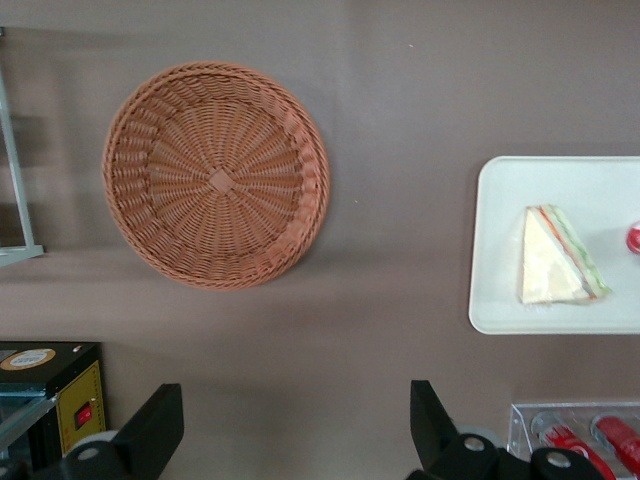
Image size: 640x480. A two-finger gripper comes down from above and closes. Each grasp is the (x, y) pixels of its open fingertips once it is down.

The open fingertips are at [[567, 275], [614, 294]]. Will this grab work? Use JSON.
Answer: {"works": true}

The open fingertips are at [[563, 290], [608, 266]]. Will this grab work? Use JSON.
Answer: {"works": true}

